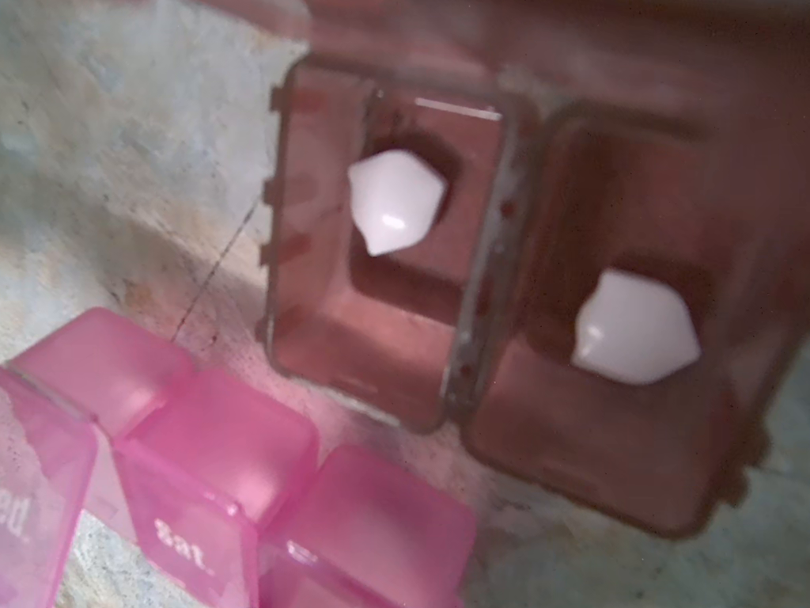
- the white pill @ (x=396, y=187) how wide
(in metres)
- 0.014 metres.
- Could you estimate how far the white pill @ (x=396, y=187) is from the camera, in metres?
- 0.075 metres.
